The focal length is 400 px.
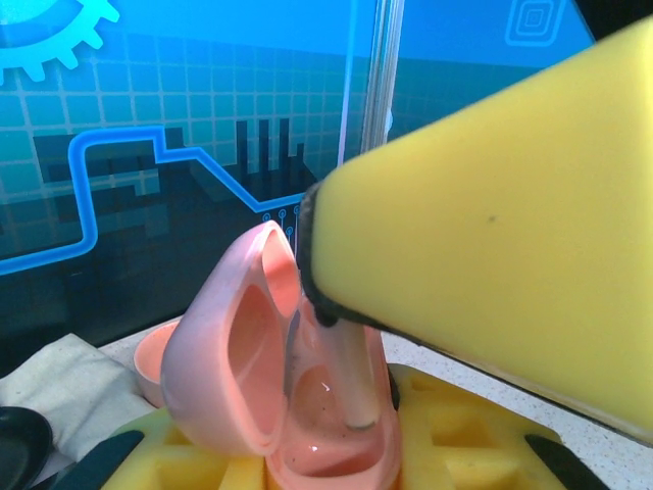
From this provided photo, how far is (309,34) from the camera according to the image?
65.0cm

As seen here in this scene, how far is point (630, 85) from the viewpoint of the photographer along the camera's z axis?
1.21 inches

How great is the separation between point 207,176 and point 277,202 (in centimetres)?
15.3

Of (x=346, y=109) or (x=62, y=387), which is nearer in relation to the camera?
(x=62, y=387)

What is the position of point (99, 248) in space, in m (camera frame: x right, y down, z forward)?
(-0.299, 0.005, 0.520)

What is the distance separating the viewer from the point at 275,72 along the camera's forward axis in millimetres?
629

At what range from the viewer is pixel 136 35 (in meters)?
0.470

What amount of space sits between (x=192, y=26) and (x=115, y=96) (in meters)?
0.138

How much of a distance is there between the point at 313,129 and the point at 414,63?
0.228 m

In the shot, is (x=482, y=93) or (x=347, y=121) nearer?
(x=482, y=93)

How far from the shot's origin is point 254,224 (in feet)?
2.299

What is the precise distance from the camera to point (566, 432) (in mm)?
478

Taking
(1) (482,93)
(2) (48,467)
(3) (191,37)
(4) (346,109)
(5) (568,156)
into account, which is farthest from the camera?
(4) (346,109)

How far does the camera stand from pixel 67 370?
463mm

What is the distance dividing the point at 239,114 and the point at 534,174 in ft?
2.041

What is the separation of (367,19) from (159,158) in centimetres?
46.9

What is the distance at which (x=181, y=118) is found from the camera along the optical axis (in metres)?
0.544

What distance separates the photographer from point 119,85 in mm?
476

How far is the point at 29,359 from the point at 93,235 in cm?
16.2

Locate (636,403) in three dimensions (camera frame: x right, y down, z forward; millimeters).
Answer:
(22, 11, 28)

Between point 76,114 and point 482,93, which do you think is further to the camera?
point 482,93

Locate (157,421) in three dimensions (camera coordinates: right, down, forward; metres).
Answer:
(-0.028, 0.030, 0.066)

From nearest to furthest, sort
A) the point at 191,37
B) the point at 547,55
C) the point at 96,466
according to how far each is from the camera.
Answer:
1. the point at 96,466
2. the point at 191,37
3. the point at 547,55
